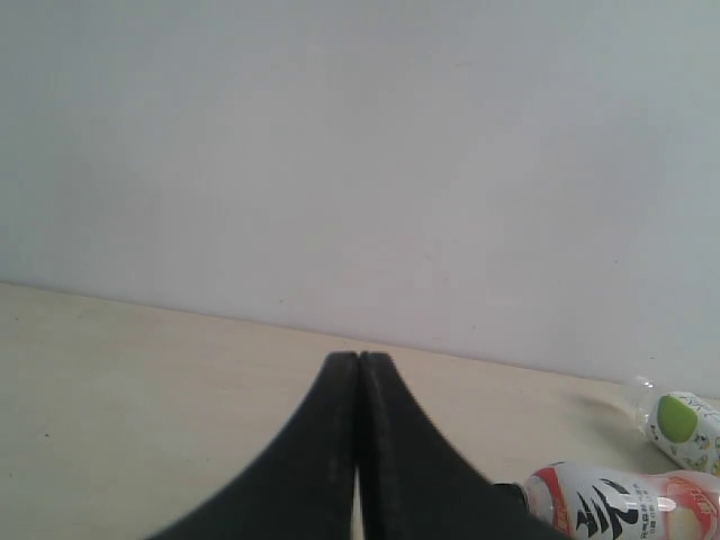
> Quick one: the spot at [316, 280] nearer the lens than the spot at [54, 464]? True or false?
False
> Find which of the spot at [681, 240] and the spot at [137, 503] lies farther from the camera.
The spot at [681, 240]
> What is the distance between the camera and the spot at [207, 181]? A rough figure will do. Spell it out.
Twenty-six inches
